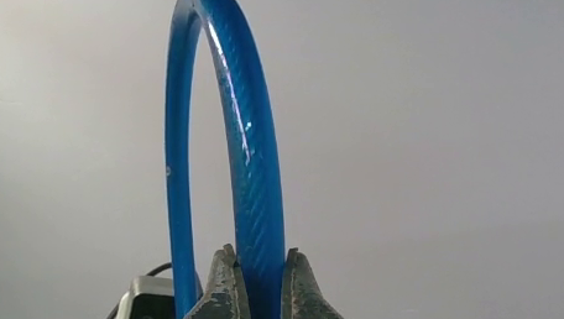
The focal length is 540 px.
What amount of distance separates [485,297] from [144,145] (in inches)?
21.52

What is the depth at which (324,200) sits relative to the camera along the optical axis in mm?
747

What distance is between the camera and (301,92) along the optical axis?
0.735 meters

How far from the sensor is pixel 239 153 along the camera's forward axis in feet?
0.398

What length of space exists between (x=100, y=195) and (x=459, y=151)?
50.3 cm

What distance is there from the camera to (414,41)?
2.486ft

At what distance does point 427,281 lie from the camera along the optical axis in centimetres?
77.8

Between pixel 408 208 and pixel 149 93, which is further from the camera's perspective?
pixel 408 208

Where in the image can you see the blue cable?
(241, 127)

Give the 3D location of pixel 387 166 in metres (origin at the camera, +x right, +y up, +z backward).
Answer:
(0.150, -0.011, -0.760)

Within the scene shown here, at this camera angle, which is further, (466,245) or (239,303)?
(466,245)

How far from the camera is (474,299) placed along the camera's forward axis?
0.792m

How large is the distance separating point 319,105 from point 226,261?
2.045 feet

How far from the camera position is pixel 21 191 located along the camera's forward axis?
2.200 feet

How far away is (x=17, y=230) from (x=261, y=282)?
25.56 inches

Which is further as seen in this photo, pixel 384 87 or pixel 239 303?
pixel 384 87

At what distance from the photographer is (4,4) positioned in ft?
2.171

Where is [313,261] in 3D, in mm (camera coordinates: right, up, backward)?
(45, -145, -748)
